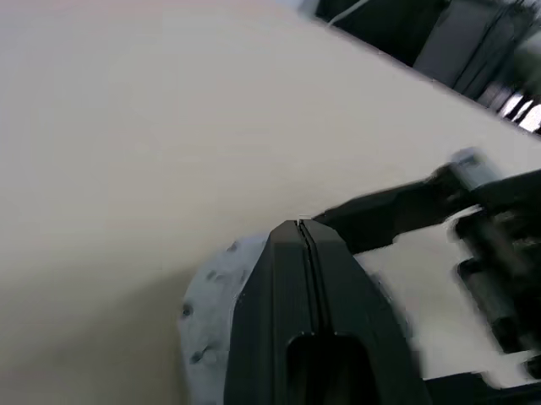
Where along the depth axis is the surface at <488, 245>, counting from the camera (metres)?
Maybe 0.123 m.

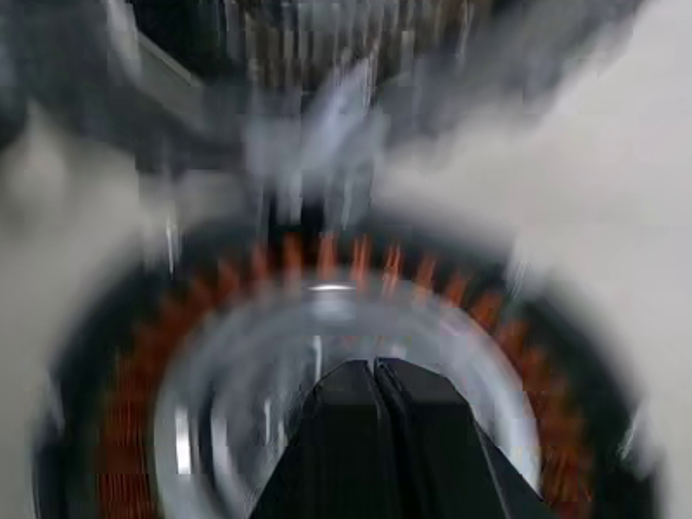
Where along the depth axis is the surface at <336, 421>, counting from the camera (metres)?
Maybe 0.070 m.

